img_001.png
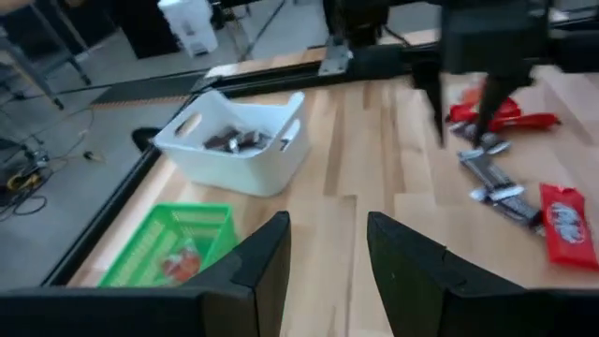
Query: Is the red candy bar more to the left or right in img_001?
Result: Right
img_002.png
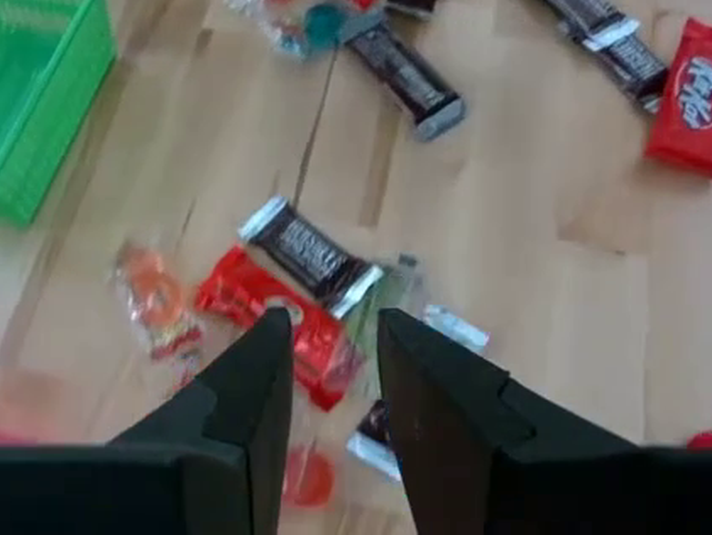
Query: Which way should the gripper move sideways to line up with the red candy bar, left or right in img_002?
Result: Left
